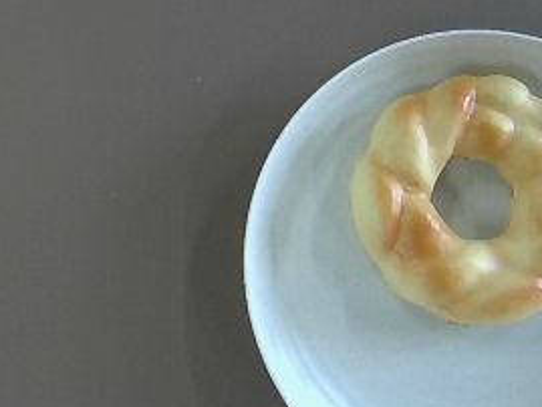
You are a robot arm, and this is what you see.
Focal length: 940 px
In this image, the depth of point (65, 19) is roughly 41 cm.
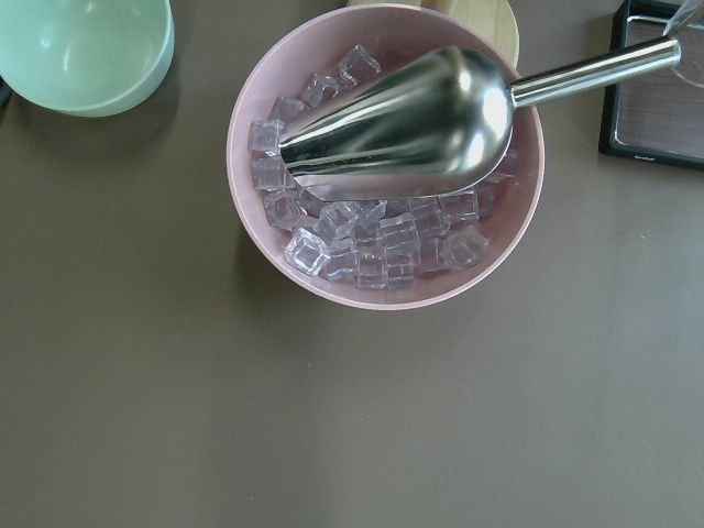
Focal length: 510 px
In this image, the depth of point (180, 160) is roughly 41 cm.
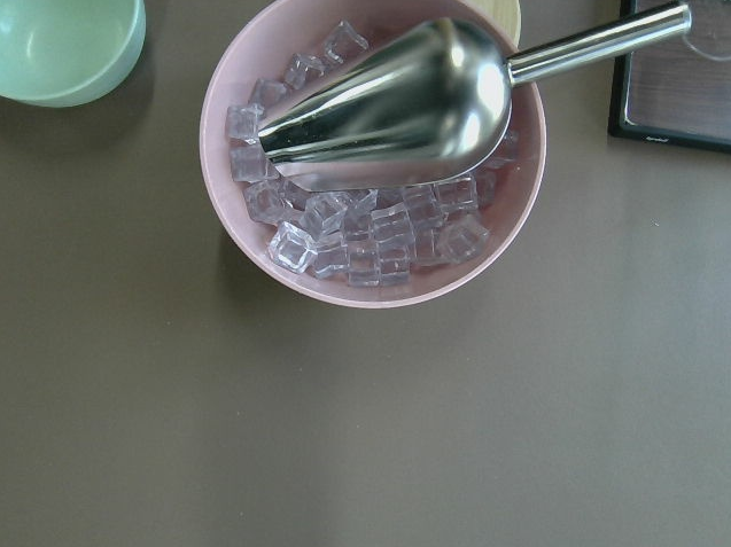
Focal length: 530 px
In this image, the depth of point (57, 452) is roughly 38 cm.
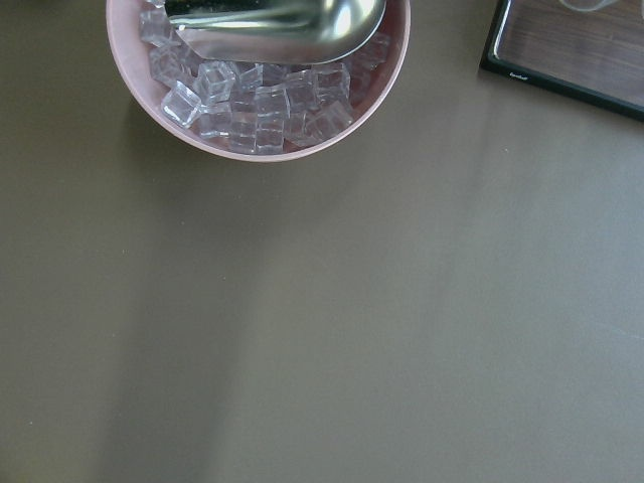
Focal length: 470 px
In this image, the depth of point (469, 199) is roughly 40 cm.
